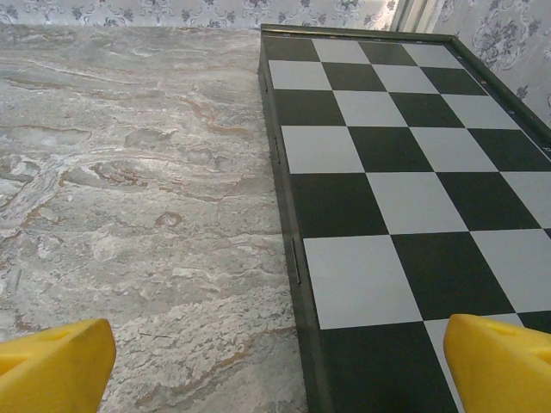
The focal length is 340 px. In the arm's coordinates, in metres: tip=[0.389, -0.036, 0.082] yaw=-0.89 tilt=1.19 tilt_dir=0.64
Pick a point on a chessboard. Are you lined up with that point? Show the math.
Chessboard: at (413, 172)
Where the gripper would land, going straight down: (267, 395)
Offset right in the image ≈ 0.076 m
Offset up in the image ≈ 0.098 m
Image right, in the arm's axes = (cos(yaw), sin(yaw)) = (cos(-0.89), sin(-0.89)) = (0.629, -0.777)
Image up, in the arm's axes = (-sin(yaw), cos(yaw)) = (0.777, 0.629)
Move = offset right · image right + offset up · image up = 0.076 · (0.629, -0.777) + 0.098 · (0.777, 0.629) = (0.124, 0.003) m
Target = tip + move = (0.389, -0.036) + (0.124, 0.003) = (0.513, -0.033) m
Distance to move = √(0.124² + 0.003²) = 0.124 m
Lined up (within 0.02 m)? 0.124 ≥ 0.02, so no
